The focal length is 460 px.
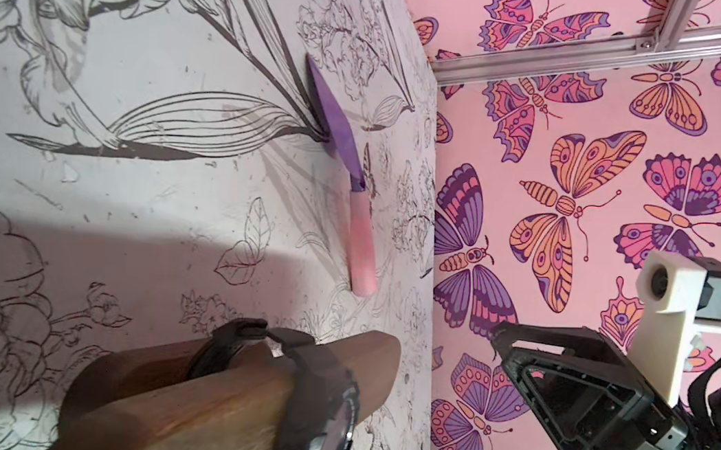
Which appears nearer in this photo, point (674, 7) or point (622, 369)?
point (622, 369)

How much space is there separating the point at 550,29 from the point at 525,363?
70.2 cm

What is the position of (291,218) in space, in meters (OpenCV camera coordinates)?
(-0.051, -0.003, 0.366)

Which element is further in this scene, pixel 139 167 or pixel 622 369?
pixel 622 369

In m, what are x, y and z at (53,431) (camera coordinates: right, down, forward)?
(-0.118, 0.077, 0.188)

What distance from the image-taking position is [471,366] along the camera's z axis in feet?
2.708

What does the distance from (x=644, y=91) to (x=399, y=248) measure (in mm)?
546

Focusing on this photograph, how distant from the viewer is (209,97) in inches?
11.34

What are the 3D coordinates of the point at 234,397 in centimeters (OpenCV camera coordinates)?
(-4.1, 5.4, 15.4)

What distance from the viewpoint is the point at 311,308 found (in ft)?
1.286

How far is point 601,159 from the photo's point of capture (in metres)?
0.807

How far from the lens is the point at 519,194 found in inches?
33.53

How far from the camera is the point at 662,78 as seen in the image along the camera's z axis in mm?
794

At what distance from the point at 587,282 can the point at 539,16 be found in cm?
43.1

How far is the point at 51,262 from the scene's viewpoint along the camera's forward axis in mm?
194

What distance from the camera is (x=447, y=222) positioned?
89.6 cm

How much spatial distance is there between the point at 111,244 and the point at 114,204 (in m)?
0.017

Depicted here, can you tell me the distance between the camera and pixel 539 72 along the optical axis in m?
0.874

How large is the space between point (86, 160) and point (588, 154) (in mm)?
810

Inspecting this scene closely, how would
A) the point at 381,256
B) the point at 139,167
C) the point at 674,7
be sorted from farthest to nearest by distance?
the point at 674,7
the point at 381,256
the point at 139,167

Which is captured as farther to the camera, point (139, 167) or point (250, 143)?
point (250, 143)

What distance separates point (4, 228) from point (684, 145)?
906 mm

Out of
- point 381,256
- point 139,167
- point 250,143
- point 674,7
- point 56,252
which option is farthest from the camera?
point 674,7
